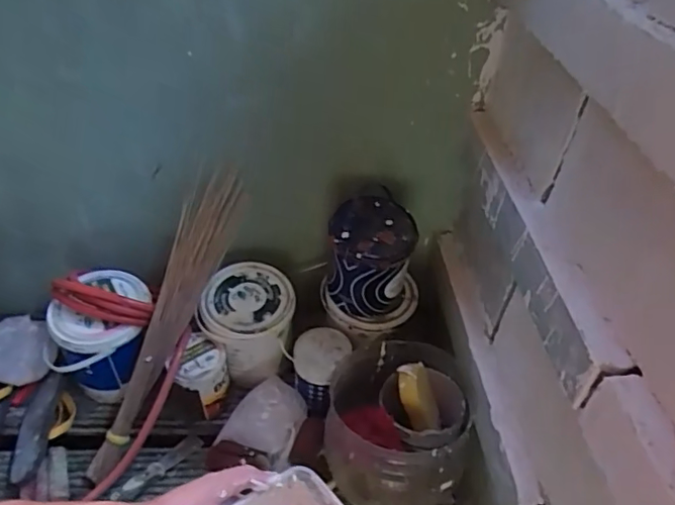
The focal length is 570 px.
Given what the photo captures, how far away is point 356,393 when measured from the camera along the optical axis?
1.069 m

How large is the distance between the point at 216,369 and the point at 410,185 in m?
0.516

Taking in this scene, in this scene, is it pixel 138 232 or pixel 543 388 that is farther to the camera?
pixel 138 232

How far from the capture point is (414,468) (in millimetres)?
854

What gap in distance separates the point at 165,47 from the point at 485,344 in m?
0.698

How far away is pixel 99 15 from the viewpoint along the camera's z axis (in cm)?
88.8

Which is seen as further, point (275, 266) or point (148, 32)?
point (275, 266)

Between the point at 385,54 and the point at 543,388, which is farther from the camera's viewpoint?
the point at 385,54

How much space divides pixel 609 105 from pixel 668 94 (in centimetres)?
7.7

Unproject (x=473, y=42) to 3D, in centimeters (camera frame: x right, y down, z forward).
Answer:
(21.5, -33.1, 90.5)

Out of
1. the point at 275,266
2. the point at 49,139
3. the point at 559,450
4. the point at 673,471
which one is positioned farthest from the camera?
the point at 275,266

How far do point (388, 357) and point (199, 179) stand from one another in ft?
1.501

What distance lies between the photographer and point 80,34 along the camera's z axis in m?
0.905

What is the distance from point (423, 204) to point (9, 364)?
833 millimetres

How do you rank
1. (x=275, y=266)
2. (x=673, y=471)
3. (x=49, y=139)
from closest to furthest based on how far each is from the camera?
(x=673, y=471) → (x=49, y=139) → (x=275, y=266)

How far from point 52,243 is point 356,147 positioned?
62.8cm

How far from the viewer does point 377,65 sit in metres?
1.052

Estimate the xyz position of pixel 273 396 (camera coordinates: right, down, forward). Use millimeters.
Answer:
(-115, 258, 1028)

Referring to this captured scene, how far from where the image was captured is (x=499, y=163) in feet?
2.937

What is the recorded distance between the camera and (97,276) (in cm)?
106.4

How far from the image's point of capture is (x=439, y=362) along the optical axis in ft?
3.251

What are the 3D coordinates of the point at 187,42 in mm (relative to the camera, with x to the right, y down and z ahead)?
(-232, -324, 887)

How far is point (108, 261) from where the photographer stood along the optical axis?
1105 millimetres
